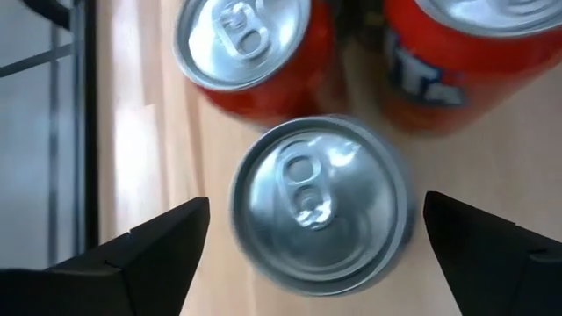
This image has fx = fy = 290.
**Question:** Distance of the silver can at (318, 204) from the lens in cm?
**Answer:** 8.9

**Question:** Check whether the surface at (212, 220) lies at a greater depth than the surface at (205, 222).
**Answer:** Yes.

**Question:** What distance separates the silver can at (318, 204) from the surface at (52, 169) in cm?
**Answer:** 39.2

